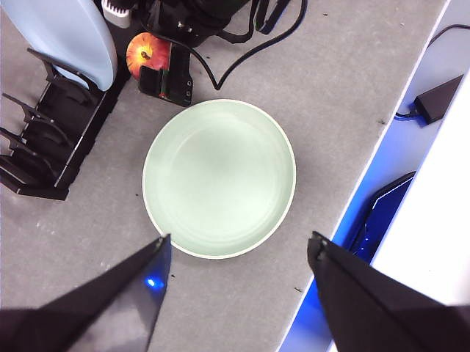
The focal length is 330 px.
In the photo, which way is toward the apple at (147, 50) for the gripper, vertically speaking?
Up.

which way from the plate at (219, 176) are the jaws in the image, right or left?
Right.

To line up with the gripper, should the apple at (147, 50) travel right or left across the picture?
Right.

As seen in the frame, should the apple at (147, 50) be carried up or down to reach the plate at (219, 176)?
Down.

